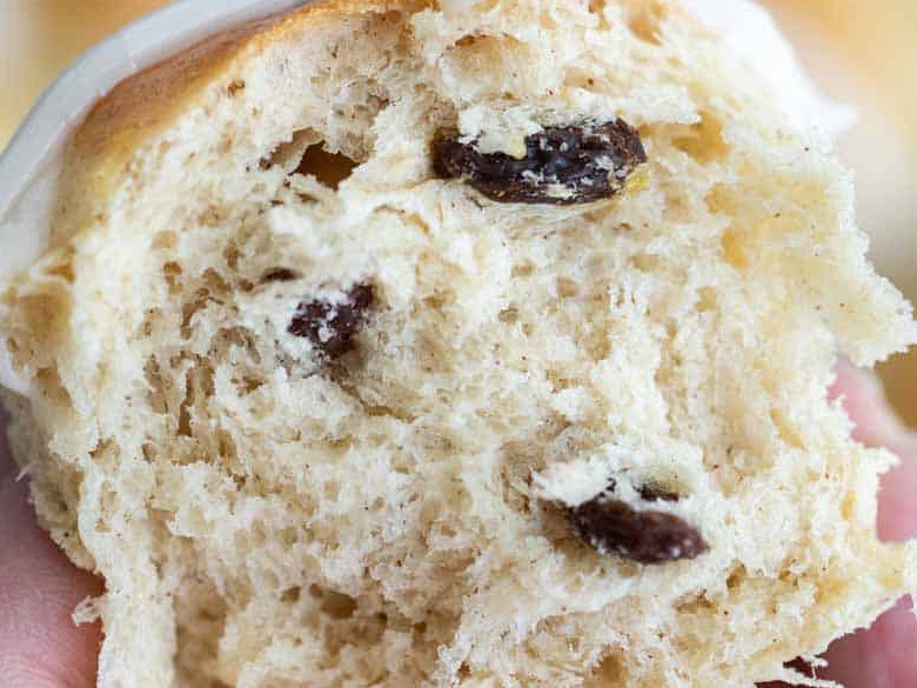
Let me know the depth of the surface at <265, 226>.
about 19.4 cm

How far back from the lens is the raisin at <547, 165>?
about 19.4 cm

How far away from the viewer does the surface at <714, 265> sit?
about 19.9 cm

